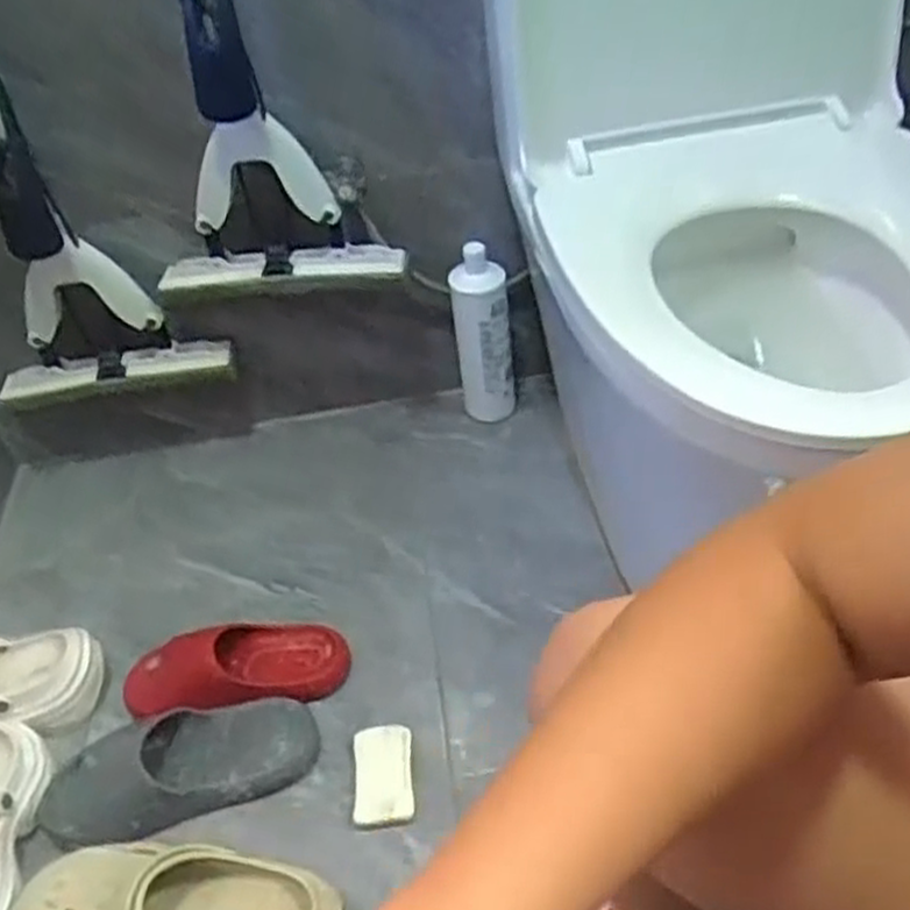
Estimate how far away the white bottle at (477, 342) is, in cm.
126.1
